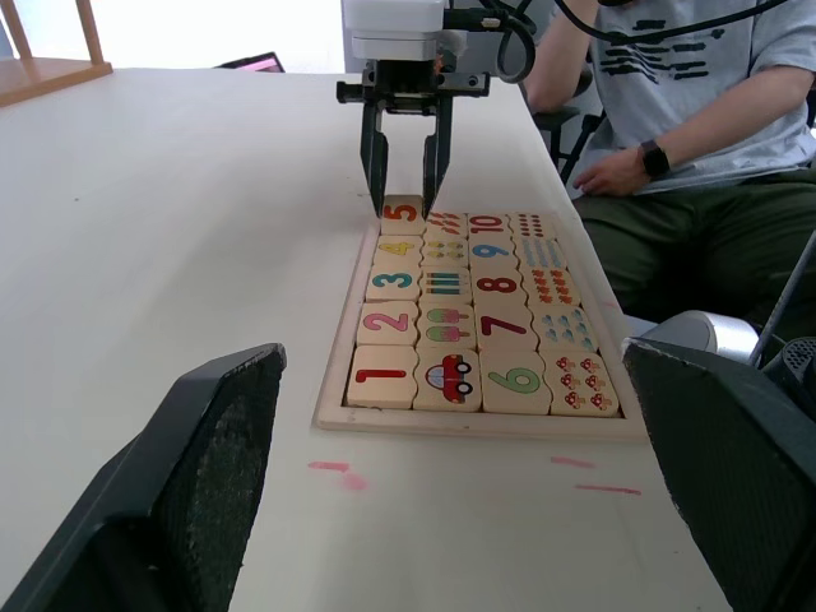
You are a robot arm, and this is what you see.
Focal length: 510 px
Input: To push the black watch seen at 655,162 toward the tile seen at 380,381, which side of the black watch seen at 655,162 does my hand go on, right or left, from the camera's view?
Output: Right
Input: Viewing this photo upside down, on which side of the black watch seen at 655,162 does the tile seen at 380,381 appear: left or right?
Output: Right
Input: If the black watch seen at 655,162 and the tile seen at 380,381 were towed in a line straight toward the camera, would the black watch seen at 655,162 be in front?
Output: No
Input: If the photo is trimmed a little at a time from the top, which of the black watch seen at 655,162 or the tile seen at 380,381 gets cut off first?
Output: The black watch
